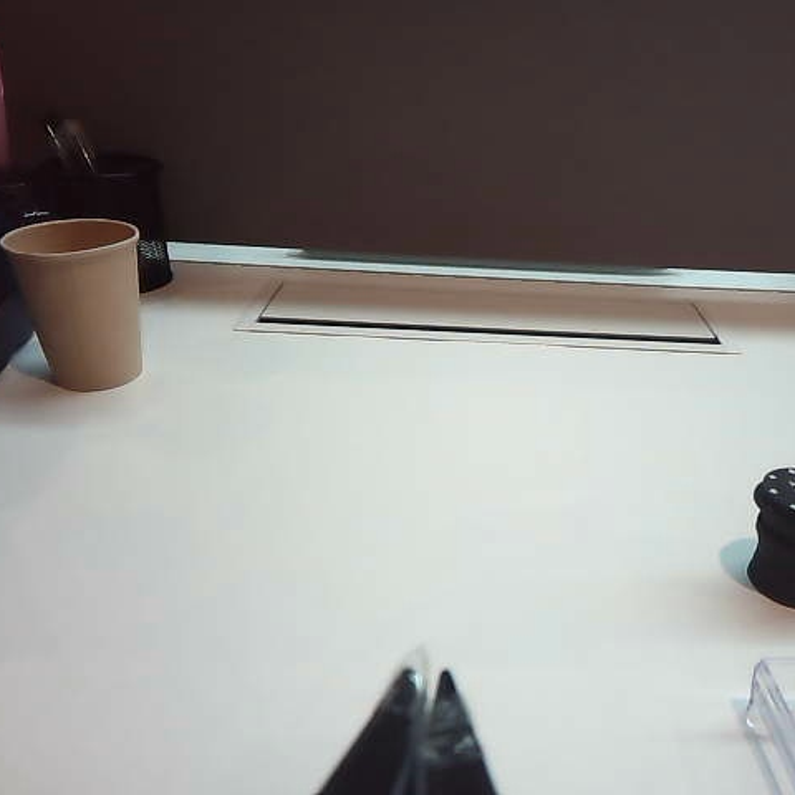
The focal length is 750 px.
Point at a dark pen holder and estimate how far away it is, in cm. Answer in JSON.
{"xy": [123, 191], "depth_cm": 59.4}
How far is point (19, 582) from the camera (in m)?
0.33
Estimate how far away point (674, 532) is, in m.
0.39
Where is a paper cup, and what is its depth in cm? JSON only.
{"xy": [75, 265], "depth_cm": 43.4}
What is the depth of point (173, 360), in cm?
52.8
